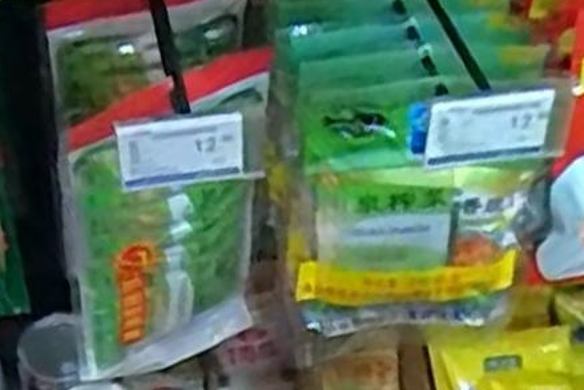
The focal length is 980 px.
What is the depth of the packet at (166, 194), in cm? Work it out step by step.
Endpoints: (158, 78), (158, 368)
Actual span ≈ 20.3 cm
Span in the image = 368 - 78 = 290 px
Depth = focal length · actual span / span in the image = 980 · 20.3 / 290 = 68.6 cm
